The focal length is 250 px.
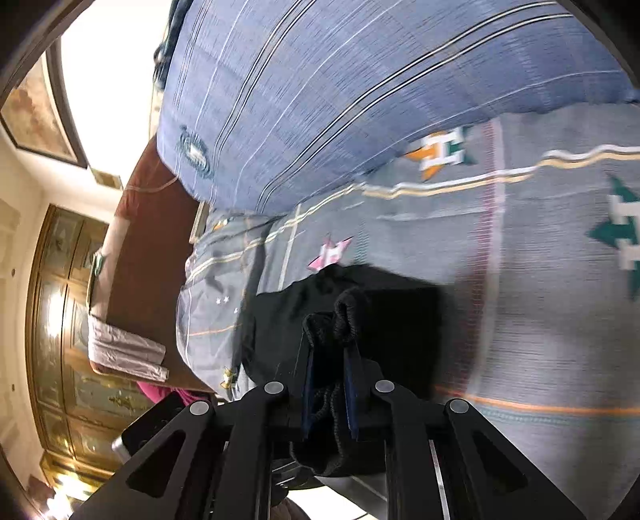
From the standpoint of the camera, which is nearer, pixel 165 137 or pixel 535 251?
pixel 535 251

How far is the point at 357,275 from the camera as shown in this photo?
28.0 centimetres

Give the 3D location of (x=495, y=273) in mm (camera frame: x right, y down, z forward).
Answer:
(137, -2, 165)

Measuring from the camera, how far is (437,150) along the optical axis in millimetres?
262

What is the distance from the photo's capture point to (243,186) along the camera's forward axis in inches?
21.72

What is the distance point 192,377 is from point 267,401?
94.7 centimetres

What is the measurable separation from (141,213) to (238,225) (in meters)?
0.436

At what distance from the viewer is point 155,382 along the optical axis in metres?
0.706

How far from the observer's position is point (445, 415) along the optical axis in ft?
0.207

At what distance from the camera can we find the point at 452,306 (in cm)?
18.8

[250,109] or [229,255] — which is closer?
[250,109]

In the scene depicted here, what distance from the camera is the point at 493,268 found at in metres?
0.167

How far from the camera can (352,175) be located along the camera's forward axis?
0.408m

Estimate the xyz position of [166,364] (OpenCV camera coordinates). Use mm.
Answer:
(-596, 331, 740)

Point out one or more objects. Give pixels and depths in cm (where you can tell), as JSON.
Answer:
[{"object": "blue striped quilt", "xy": [320, 92], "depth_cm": 27.0}, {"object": "ornate gilded wardrobe", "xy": [67, 320]}, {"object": "grey patterned sheet", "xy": [539, 248]}]

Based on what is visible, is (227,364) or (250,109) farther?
(227,364)

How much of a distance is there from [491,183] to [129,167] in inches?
59.43

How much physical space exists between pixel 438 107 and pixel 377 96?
0.077m
